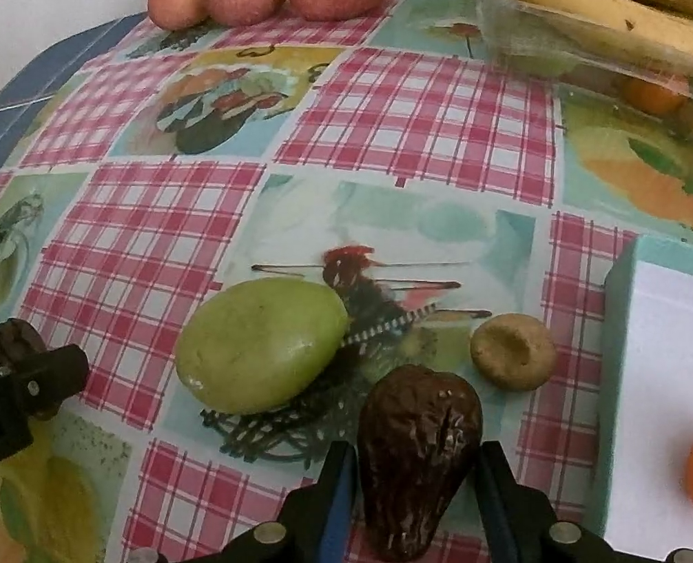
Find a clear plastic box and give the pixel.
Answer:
(655, 73)

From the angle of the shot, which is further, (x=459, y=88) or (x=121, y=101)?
(x=121, y=101)

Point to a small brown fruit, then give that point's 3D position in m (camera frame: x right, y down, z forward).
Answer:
(514, 352), at (0.047, 0.019, 0.112)

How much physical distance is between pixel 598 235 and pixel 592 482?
0.094 metres

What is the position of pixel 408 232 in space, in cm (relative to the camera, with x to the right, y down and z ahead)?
(2.3, -1.9, 15.8)

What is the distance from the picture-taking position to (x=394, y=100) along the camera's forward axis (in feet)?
0.661

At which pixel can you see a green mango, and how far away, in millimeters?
(262, 345), 112 millimeters

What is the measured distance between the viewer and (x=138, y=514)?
12.0cm

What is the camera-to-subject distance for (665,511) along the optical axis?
8.9 cm

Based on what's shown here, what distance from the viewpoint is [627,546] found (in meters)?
0.087

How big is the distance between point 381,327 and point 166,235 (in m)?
0.108

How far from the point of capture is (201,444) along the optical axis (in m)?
0.130

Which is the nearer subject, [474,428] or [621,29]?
[474,428]

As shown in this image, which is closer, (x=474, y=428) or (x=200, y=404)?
(x=474, y=428)

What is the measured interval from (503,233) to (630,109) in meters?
0.138

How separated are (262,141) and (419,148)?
0.076 m

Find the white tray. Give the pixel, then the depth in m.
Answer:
[689,314], 0.120 m

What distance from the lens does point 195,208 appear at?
0.184 m

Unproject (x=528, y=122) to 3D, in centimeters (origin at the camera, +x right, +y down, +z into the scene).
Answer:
(8.5, -8.1, 18.4)

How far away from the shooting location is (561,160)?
0.166 m

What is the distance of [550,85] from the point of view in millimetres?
206
